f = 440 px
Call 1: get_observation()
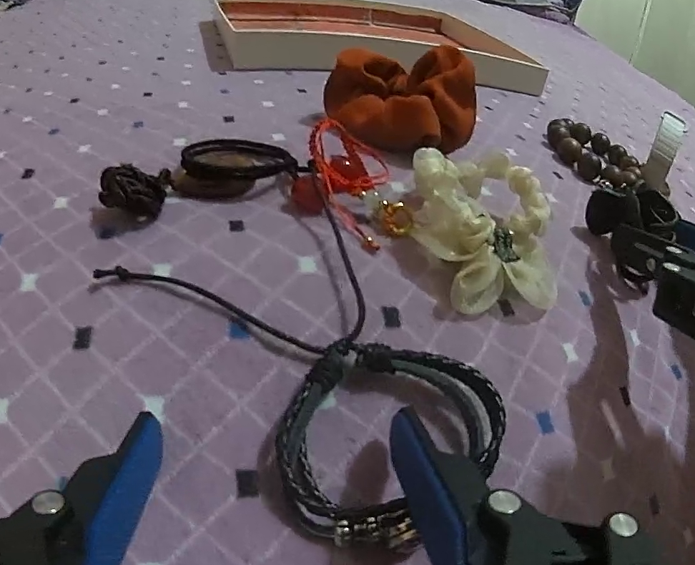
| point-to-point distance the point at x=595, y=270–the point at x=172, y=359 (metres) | 0.21 |
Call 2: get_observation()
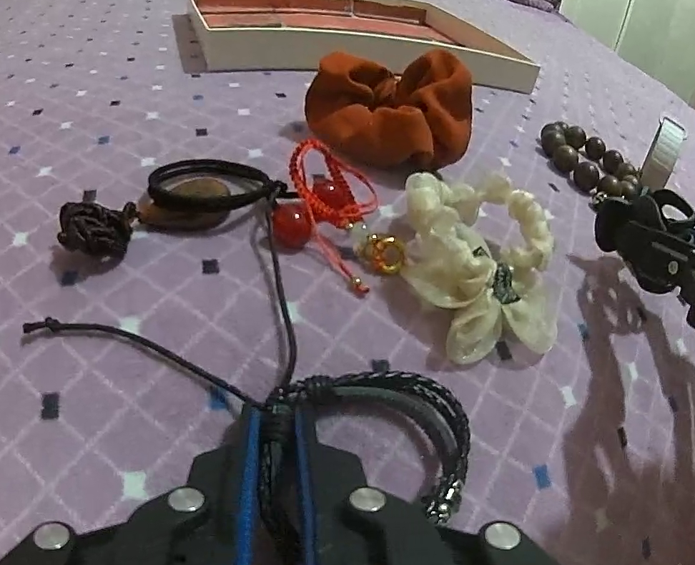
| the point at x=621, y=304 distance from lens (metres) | 0.20 |
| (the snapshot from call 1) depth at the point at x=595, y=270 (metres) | 0.21 |
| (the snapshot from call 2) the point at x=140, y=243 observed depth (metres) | 0.16 |
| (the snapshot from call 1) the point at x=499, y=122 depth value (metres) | 0.32 |
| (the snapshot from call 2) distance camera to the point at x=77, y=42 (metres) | 0.33 |
